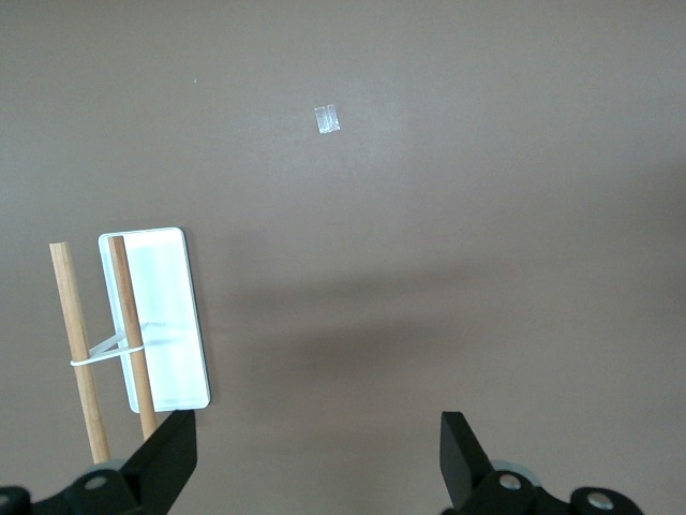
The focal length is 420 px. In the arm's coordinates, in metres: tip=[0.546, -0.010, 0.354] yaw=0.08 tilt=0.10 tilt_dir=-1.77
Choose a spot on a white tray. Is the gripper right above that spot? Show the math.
White tray: at (155, 251)
Where the gripper would land: (346, 258)
Gap right in the image ~ -0.237 m
Gap up in the image ~ 0.014 m
Image right, in the arm's axes = (cos(yaw), sin(yaw)) = (cos(0.08), sin(0.08)) = (0.997, 0.080)
Image up, in the arm's axes = (-sin(yaw), cos(yaw)) = (-0.080, 0.997)
Move = gap right * image right + gap up * image up = -0.237 * (0.997, 0.080) + 0.014 * (-0.080, 0.997) = (-0.237, -0.005) m
New position = tip + move = (0.546, -0.010) + (-0.237, -0.005) = (0.309, -0.015) m
Length of the move = sqrt((-0.237)**2 + (-0.005)**2) = 0.237 m
Lined up (within 0.02 m)? 0.237 >= 0.02, so no
